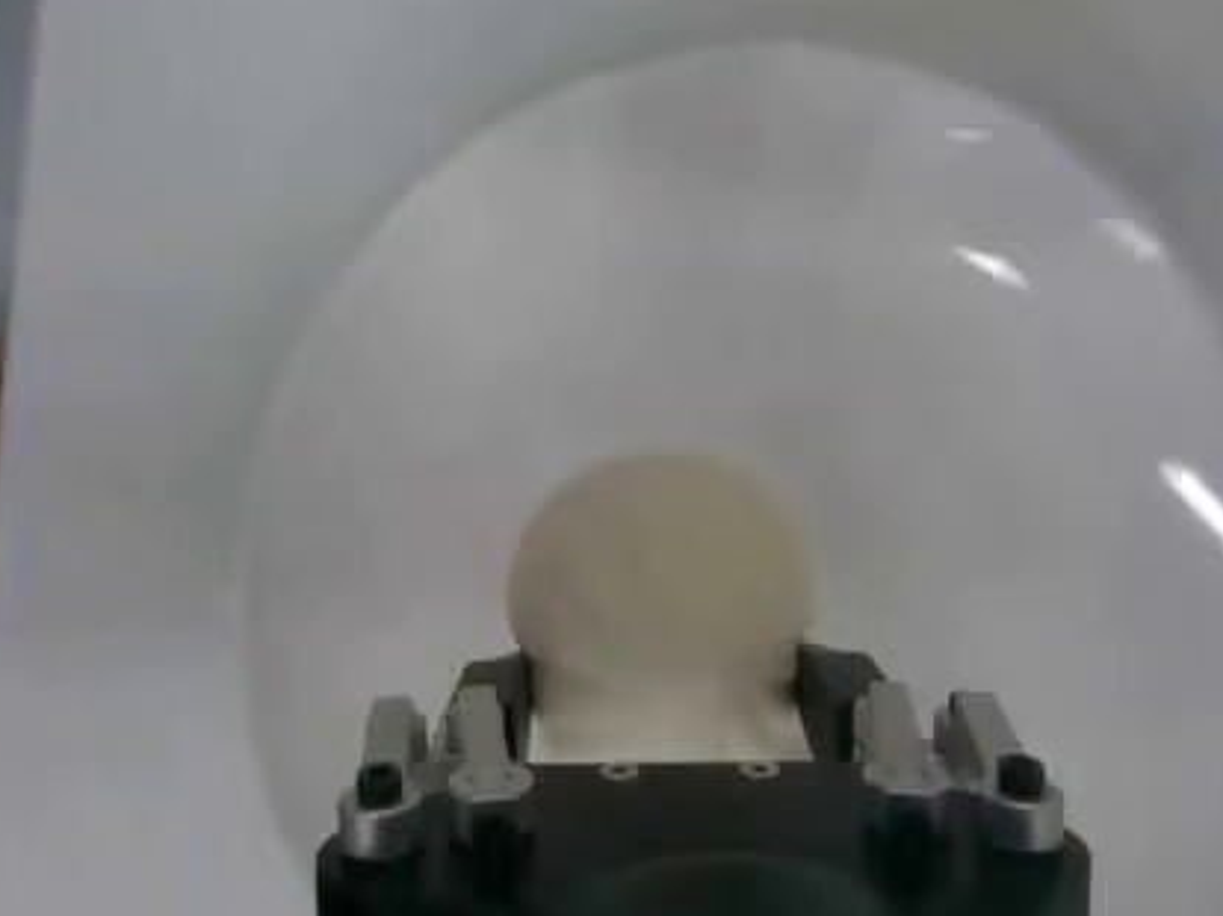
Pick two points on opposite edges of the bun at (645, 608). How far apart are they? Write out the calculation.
Actual span ≈ 7.2 cm
Opposite edges: (509, 608), (810, 608)
Span in pixels = 810 − 509 = 301 px
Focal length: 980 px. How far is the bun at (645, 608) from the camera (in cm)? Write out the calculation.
Depth = focal length × actual span / span in pixels = 980 × 7.2 / 301 = 23.4 cm
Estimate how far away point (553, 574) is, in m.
0.233
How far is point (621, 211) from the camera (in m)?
0.280
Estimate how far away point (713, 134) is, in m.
0.277
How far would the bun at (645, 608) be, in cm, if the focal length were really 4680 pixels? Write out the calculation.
Depth = focal length × actual span / span in pixels = 4680 × 7.2 / 301 = 111.9 cm
